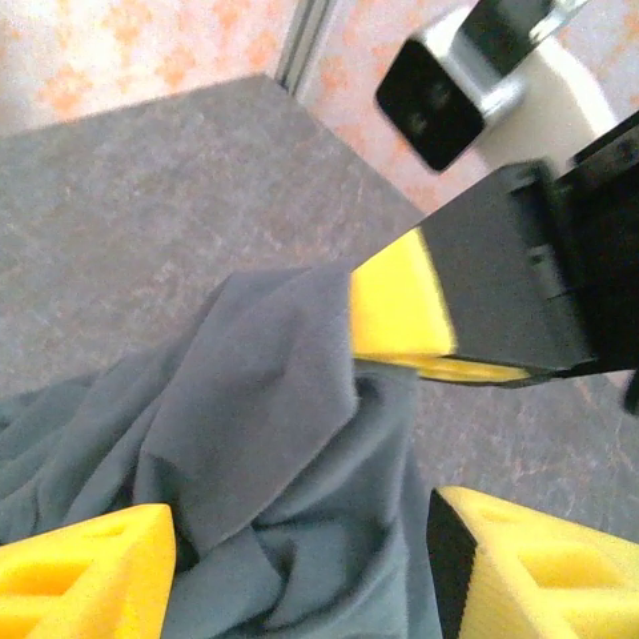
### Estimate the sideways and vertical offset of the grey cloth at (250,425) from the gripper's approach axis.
15 mm left, then 26 mm down

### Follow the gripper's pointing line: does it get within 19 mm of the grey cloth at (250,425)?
nope

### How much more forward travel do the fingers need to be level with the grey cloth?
61 mm

